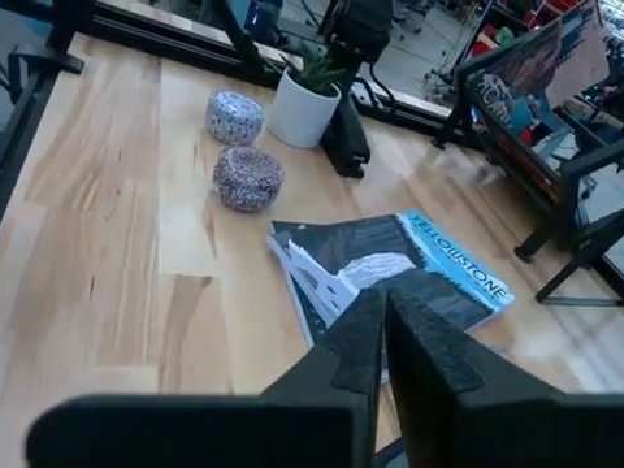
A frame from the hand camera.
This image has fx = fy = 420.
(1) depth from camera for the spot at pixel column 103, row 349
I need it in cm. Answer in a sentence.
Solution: Relative to the camera, the spot at pixel column 103, row 349 sits at a depth of 25.5cm.
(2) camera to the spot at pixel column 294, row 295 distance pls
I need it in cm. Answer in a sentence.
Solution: From the lens, the spot at pixel column 294, row 295 is about 33.8cm away.
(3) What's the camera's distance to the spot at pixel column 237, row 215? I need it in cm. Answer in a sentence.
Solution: From the viewpoint of this photo, the spot at pixel column 237, row 215 is 39.0cm away.
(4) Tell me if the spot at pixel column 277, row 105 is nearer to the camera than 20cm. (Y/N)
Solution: N
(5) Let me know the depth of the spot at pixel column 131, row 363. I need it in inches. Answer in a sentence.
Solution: Along the camera's viewing axis, the spot at pixel column 131, row 363 is 10.0in out.
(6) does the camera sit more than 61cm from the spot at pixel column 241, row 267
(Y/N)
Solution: N
